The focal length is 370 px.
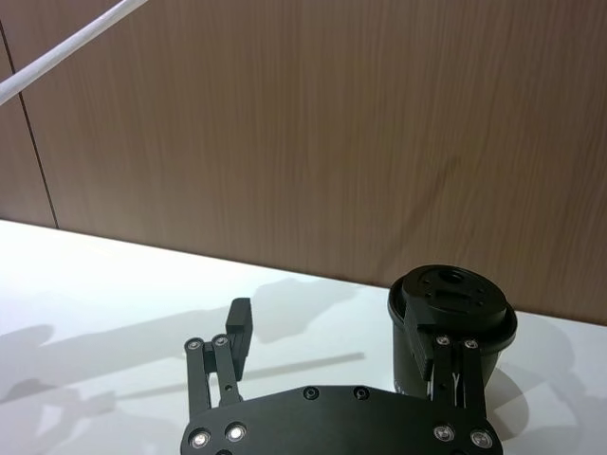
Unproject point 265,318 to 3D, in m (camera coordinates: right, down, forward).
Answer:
(-0.045, 0.101, 0.416)

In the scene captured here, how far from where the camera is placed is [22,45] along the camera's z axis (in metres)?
0.508

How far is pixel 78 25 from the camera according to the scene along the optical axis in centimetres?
46.7

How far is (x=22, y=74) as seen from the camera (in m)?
0.201

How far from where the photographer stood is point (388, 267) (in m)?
0.461

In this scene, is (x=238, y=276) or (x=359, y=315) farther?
(x=238, y=276)

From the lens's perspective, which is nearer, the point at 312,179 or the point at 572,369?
the point at 572,369

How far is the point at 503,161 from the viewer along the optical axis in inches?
14.70

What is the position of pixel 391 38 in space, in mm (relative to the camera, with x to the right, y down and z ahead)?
(84, -186, 362)

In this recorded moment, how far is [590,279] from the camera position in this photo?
1.280ft

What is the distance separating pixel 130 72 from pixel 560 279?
56.4 cm

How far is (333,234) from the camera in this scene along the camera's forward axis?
1.533ft

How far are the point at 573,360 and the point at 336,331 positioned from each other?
230 millimetres

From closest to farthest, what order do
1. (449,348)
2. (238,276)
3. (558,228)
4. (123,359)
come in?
(449,348) < (123,359) < (558,228) < (238,276)

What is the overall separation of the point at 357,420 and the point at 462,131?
33.7 centimetres

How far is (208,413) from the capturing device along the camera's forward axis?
11.2 cm

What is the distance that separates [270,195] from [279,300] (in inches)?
5.15

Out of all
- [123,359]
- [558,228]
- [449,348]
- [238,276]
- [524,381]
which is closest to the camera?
[449,348]

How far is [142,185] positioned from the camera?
535mm

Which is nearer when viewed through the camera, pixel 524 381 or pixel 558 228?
pixel 524 381

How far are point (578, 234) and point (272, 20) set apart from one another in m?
0.387

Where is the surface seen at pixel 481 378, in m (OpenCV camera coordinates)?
(0.063, 0.054, 0.133)

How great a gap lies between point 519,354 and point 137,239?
1.738 feet
